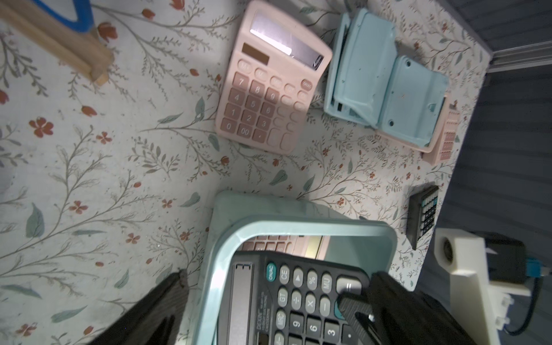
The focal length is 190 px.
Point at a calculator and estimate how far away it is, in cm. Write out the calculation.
Location: (280, 58)
Edges: (229, 64), (313, 93)
Apparent size = √((313 - 229)² + (93 - 64)²) = 89 px
Actual size ≈ 11.7 cm
Distance = focal length · actual size / apparent size = 190 · 11.7 / 89 = 25.0 cm
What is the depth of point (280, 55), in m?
0.236
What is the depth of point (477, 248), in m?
0.148
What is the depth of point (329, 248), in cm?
29.6
